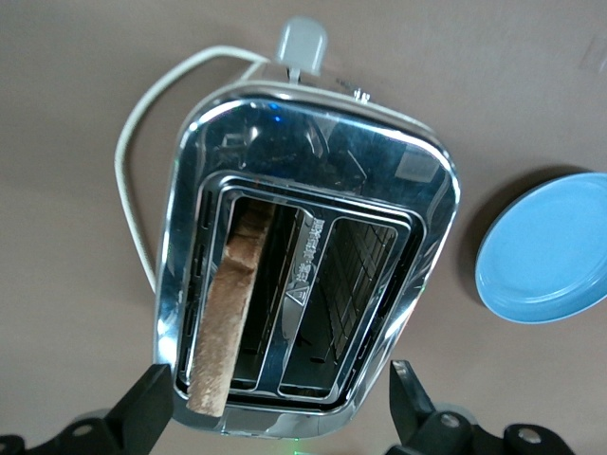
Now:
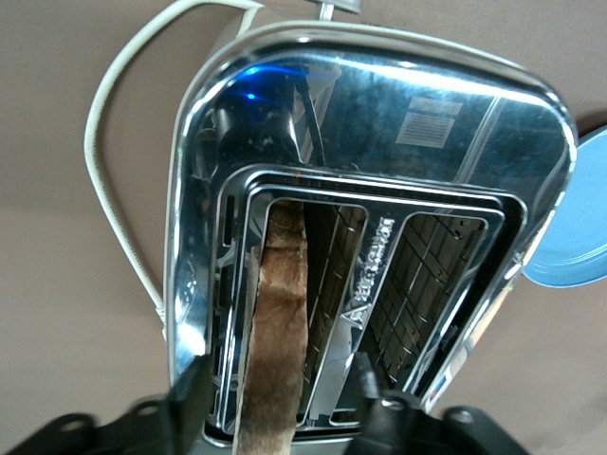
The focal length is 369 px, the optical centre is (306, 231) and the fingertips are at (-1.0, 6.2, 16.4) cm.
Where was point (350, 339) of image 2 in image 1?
[294, 315]
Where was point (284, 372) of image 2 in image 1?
[228, 313]
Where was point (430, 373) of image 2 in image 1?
[361, 359]
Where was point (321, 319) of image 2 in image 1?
[275, 298]
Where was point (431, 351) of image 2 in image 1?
[361, 337]
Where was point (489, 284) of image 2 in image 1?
[404, 282]
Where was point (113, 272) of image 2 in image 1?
[123, 263]
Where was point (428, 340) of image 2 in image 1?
[358, 326]
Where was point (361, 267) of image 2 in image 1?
[301, 255]
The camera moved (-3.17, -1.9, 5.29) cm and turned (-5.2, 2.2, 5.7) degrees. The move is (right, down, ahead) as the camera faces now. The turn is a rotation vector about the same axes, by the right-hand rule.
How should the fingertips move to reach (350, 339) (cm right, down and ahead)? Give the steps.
In image 1: (294, 315)
Lens distortion: small
Without the rotation = (294, 315) rotated by (5.2, -2.2, -5.7) degrees = (287, 282)
Shift in x = 287 - 350 = -63 px
Pixels from centre = 287 - 306 = -19 px
Depth = (focal length * move right - pixels from centre * move ahead) / shift = (369 * (-3.17) - (-19) * 5.29) / (-63) = (-1169.73 - (-100.51)) / (-63) = -1069.22 / (-63) = 17.0 cm
Right of the camera = (x - centre x) * depth / focal length = (350 - 306) * 17.0 / 369 = 2.0 cm
Down from the camera = (y - centre y) * depth / focal length = (339 - 231) * 17.0 / 369 = 5.0 cm
Offset = (right, down, depth) - fingertips = (2.0, 5.0, 17.0) - (-1.0, 6.2, 16.4) = (3.0, -1.2, 0.6) cm
Between the fingers? maybe
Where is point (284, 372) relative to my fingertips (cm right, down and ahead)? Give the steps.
In image 1: (228, 313)
Lens distortion: small
Without the rotation = (228, 313) rotated by (5.2, -2.2, -5.7) degrees = (221, 287)
Shift in y = 287 - 372 = -85 px
Pixels from centre = 287 - 231 = 56 px
Depth = (focal length * move down - pixels from centre * move ahead) / shift = (369 * (-1.9) - 56 * 5.29) / (-85) = (-701.1 - 296.24) / (-85) = -997.34 / (-85) = 11.7 cm
Right of the camera = (x - centre x) * depth / focal length = (284 - 306) * 11.7 / 369 = -0.7 cm
Down from the camera = (y - centre y) * depth / focal length = (372 - 231) * 11.7 / 369 = 4.5 cm
Offset = (right, down, depth) - fingertips = (-0.7, 4.5, 11.7) - (-1.0, 6.2, 16.4) = (0.3, -1.7, -4.7) cm
Between the fingers? no
